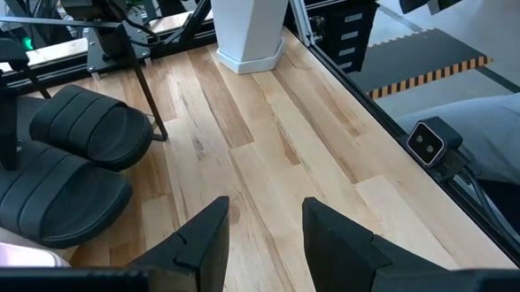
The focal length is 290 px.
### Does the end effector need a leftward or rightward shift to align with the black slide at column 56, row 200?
Left.

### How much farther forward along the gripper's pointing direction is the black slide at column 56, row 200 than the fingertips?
159 millimetres.

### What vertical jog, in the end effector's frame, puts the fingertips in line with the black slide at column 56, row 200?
79 millimetres down.

